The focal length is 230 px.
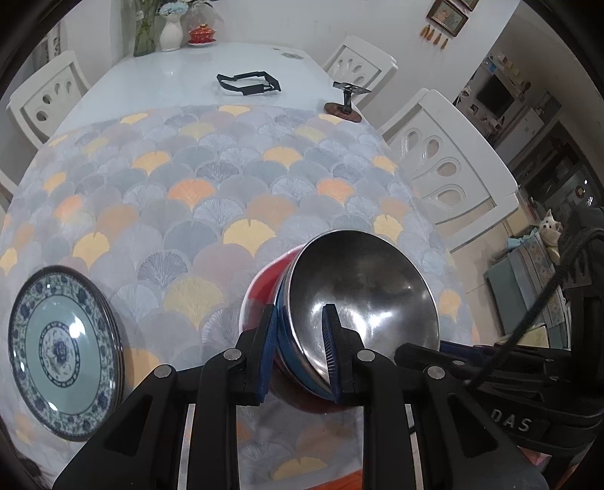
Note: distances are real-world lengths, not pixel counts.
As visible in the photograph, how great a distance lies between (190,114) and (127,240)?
0.256 meters

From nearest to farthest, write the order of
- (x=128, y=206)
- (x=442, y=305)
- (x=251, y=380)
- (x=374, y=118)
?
1. (x=251, y=380)
2. (x=128, y=206)
3. (x=442, y=305)
4. (x=374, y=118)

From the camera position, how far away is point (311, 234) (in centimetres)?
26.9

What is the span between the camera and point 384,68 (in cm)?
49.1

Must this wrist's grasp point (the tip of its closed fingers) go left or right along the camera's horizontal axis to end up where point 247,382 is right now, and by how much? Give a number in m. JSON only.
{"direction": "left", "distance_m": 0.018}

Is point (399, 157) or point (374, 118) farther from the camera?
point (374, 118)

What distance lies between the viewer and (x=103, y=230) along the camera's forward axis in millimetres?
196

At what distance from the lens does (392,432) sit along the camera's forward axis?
44 mm

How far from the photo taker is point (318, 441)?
0.168 metres

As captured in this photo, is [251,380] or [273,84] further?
[273,84]

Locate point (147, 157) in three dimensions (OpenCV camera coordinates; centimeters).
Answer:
(-21.6, -13.4, 25.7)

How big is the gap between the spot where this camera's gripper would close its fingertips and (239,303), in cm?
10.0

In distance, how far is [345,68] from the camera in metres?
0.638

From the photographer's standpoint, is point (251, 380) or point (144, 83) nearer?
point (251, 380)

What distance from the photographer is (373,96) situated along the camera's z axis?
568mm

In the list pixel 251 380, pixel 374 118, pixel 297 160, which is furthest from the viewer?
pixel 374 118

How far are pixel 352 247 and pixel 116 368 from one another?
220mm

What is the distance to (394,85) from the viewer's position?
0.973 m

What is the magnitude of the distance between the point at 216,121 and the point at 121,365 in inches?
14.37

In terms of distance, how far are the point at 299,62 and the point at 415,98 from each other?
468 millimetres

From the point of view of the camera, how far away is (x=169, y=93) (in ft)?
1.186

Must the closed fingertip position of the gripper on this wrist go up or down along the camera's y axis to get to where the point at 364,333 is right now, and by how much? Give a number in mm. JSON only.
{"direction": "down", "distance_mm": 28}

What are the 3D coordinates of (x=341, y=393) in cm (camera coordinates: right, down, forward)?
(1.4, 4.6, 6.5)

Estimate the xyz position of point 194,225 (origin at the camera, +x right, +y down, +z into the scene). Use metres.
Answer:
(-0.115, -0.029, 0.234)

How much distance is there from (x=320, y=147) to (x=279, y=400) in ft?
1.169

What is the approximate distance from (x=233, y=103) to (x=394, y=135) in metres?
0.398

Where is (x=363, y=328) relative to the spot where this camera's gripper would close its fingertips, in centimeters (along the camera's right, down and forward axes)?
(5.0, 2.5, 3.8)
